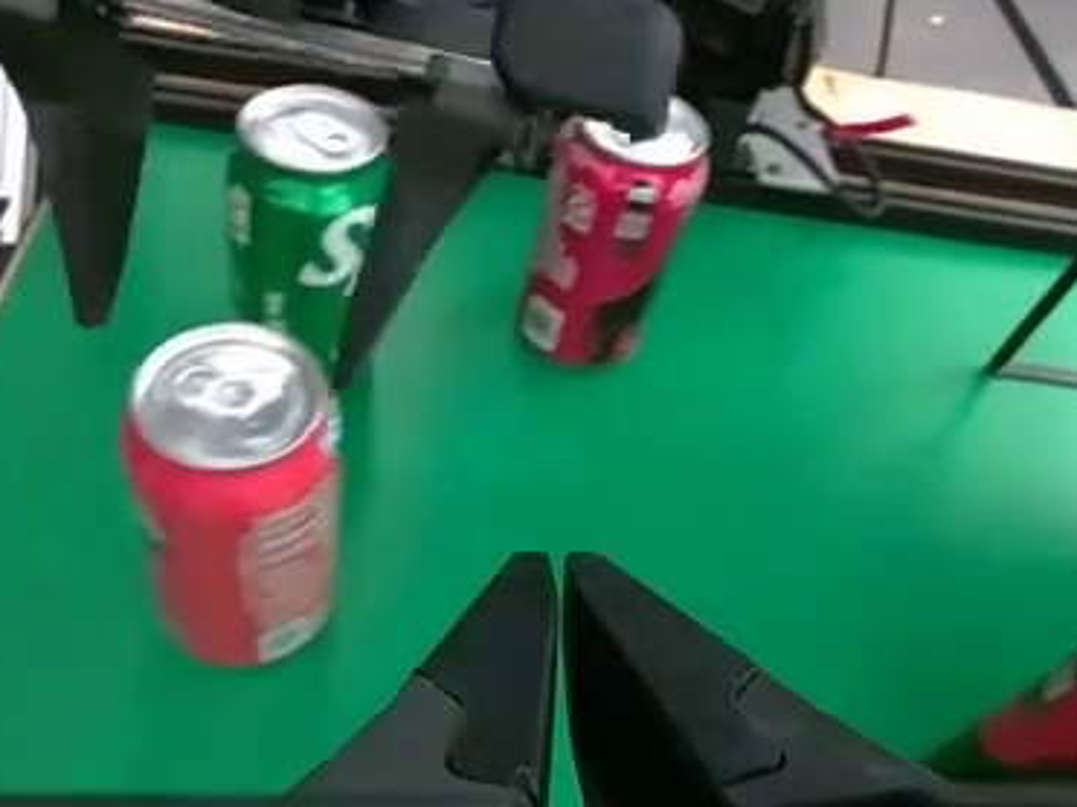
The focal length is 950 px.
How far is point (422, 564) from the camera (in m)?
0.386
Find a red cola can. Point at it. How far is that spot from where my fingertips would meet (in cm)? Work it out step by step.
Where the fingertips would meet: pixel (577, 599), depth ~ 10.9 cm
Red cola can: pixel (230, 428), depth ~ 26.4 cm
Forward = object depth - fingertip depth = 26.4 - 10.9 = 15.5 cm
Right of the fingertips ~ -8.2 cm
Down from the fingertips ~ -2.1 cm
Total distance = sqrt(forward**2 + right**2 + down**2) = sqrt(15.5**2 + (-8.2)**2 + (-2.1)**2) = 17.7 cm
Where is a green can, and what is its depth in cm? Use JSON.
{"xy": [306, 169], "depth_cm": 33.9}
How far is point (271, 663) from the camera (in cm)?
35.0
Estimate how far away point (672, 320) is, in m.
0.499
